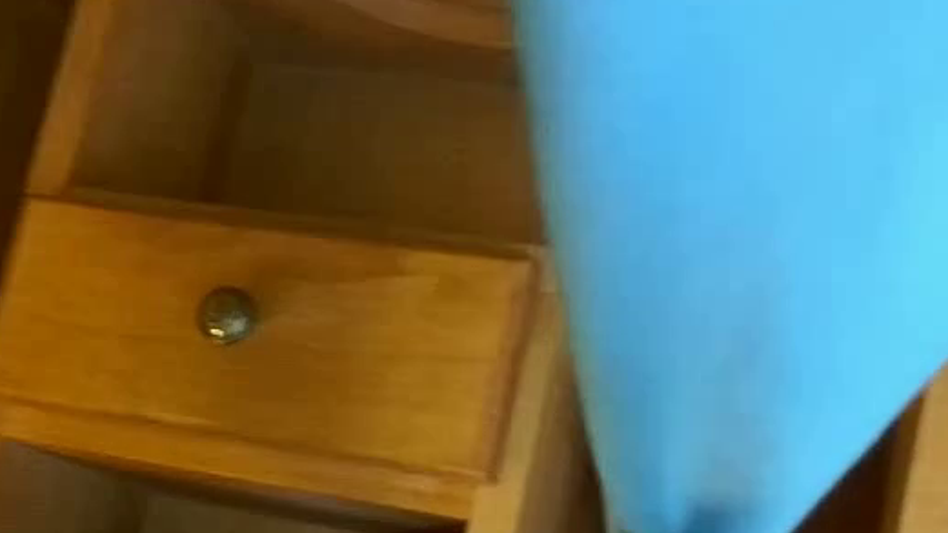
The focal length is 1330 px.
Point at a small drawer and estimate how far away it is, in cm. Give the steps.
Pixel: (233, 326)
Edge pixels: (240, 438), (270, 224)
Size in pixels = √((270 − 240)² + (438 − 224)²) = 216 px
True size ≈ 7.9 cm
Distance = focal length × true size ÷ size in pixels = 1330 × 7.9 ÷ 216 = 48.6 cm
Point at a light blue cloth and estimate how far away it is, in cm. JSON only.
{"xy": [881, 8], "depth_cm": 13.9}
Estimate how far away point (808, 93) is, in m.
0.14
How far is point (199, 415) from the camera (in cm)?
48.4
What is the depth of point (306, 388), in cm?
47.6
